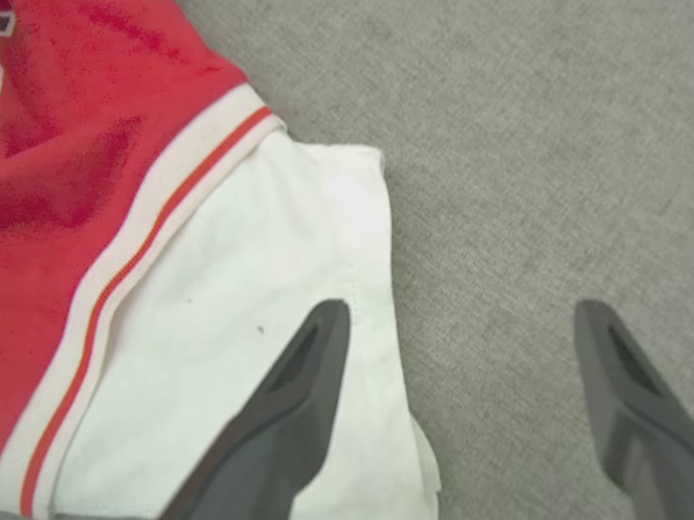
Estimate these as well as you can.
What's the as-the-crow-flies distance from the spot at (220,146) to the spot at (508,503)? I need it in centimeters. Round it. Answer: Straight line: 15cm.
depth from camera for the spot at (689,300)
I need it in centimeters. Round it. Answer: It's about 20cm away.
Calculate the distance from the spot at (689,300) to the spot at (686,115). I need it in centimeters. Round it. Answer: Somewhere around 8cm.
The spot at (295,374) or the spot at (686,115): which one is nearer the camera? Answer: The spot at (295,374) sits closer.
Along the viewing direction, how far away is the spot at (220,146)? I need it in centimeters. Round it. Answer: The camera is 20cm from the spot at (220,146).
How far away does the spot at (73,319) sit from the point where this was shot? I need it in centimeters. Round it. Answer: Estimated at 20cm.
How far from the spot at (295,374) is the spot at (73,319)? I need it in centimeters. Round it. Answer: My estimate is 13cm.
